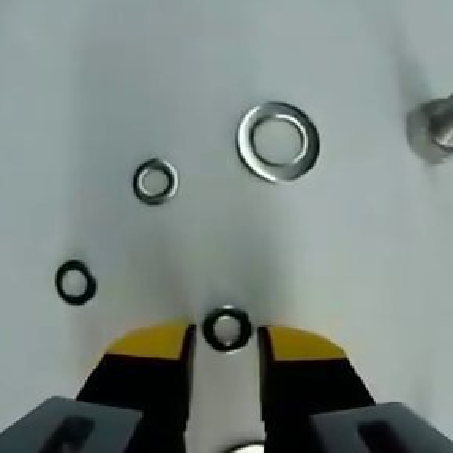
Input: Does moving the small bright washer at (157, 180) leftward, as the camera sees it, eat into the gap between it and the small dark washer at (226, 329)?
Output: No.
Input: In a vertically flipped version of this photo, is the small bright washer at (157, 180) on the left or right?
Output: Left.
